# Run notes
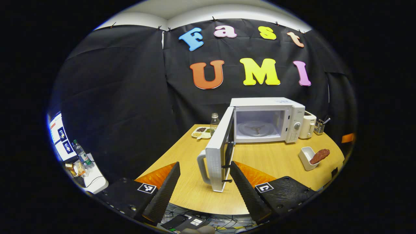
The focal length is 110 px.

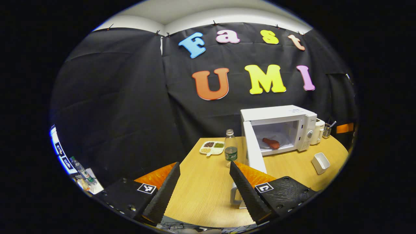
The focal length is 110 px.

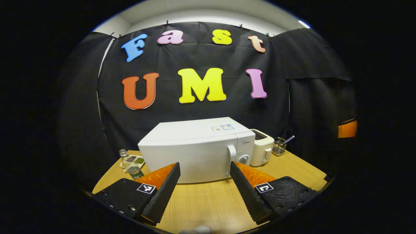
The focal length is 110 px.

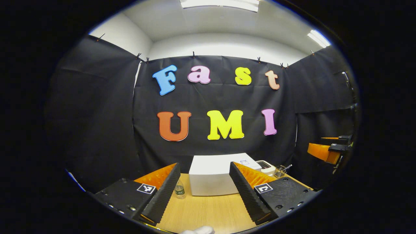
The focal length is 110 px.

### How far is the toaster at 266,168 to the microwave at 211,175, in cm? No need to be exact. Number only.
40

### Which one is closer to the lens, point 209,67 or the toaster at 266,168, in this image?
toaster at 266,168

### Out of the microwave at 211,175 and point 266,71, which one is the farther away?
point 266,71

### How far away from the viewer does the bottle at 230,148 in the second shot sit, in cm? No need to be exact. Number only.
40

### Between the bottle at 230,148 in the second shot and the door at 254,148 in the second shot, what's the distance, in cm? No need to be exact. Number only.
20

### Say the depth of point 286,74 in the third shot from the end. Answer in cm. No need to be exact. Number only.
64

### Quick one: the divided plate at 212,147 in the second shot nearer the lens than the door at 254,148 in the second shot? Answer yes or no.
no

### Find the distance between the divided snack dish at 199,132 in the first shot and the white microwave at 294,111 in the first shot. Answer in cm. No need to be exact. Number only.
58

